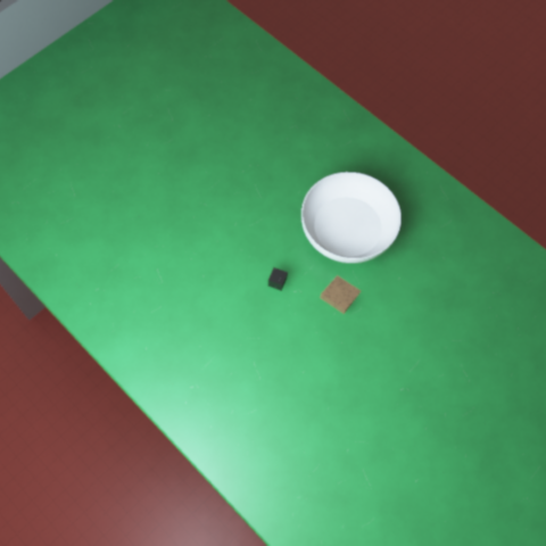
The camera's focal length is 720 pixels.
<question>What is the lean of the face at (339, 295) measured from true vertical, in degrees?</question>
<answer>~71°.</answer>
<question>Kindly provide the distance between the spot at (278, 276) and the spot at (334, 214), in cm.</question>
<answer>~15.8 cm.</answer>
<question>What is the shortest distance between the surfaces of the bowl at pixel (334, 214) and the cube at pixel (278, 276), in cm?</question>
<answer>~6.0 cm.</answer>
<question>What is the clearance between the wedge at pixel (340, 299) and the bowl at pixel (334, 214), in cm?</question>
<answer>~2.6 cm.</answer>
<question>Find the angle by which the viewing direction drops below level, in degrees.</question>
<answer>~66°.</answer>
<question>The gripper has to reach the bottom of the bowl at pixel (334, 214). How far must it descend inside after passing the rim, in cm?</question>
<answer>~4.0 cm.</answer>
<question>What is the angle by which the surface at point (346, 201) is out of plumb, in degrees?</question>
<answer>~88°.</answer>
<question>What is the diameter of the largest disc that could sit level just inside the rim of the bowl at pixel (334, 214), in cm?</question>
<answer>~15.8 cm.</answer>
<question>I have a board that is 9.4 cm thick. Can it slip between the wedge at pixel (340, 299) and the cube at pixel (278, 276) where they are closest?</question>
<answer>No.</answer>
